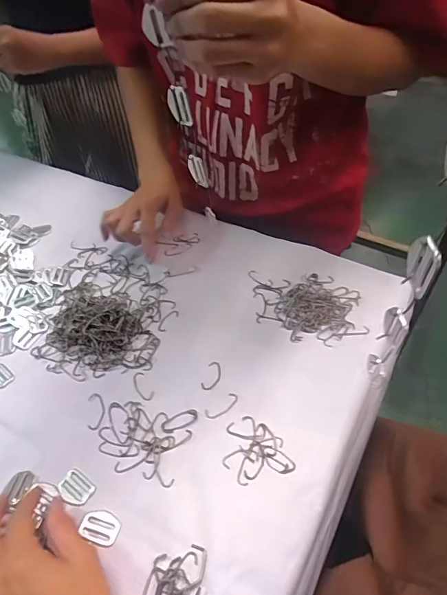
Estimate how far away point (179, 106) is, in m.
0.34
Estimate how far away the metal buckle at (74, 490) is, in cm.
36.3
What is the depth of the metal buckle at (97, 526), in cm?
34.1
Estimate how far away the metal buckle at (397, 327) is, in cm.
24.6
